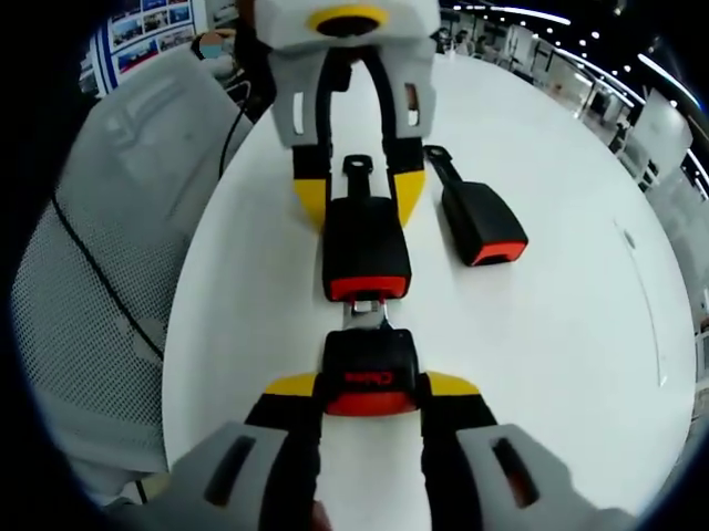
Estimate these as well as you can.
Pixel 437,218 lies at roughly 18.3 centimetres from the camera.
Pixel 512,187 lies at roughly 21.0 centimetres from the camera.
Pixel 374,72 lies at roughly 9.7 centimetres from the camera.
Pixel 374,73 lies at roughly 9.8 centimetres from the camera.
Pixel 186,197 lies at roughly 19.3 centimetres from the camera.
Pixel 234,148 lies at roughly 25.2 centimetres from the camera.
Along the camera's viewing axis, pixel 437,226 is 18.0 centimetres out.
